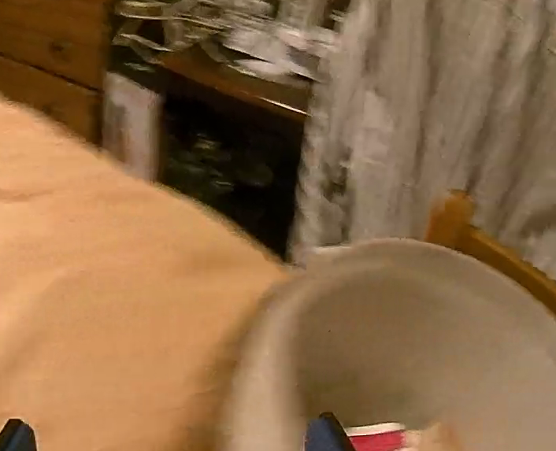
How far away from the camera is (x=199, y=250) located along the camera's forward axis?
308mm

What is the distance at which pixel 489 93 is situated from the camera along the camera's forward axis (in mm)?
638

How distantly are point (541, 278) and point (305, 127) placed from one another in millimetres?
504

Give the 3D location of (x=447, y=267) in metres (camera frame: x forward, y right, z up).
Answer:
(0.345, 0.127, -0.026)

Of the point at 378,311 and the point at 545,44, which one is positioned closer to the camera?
the point at 378,311

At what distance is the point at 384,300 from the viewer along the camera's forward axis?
34.4 centimetres

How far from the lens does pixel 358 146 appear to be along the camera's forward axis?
761 mm

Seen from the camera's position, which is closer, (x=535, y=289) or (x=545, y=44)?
(x=535, y=289)

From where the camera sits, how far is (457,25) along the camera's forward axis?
2.085 ft

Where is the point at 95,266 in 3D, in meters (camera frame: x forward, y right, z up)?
(0.269, -0.106, -0.023)

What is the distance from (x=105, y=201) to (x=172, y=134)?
28.85 inches

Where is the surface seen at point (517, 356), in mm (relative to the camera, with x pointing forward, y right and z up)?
(329, 188, -89)

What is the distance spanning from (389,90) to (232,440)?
62.8 cm

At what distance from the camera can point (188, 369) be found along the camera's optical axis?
0.242 m

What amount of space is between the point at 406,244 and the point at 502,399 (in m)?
0.148

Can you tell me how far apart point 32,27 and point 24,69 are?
6.03 inches

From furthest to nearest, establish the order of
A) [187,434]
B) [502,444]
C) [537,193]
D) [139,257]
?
[537,193] > [502,444] > [139,257] > [187,434]

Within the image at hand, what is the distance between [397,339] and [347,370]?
0.157 feet

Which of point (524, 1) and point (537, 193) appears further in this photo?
point (537, 193)

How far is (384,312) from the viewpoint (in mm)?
350

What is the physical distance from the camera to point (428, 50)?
65.8 cm

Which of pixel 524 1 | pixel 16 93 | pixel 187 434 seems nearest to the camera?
pixel 187 434

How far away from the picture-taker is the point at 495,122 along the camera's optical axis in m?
0.650
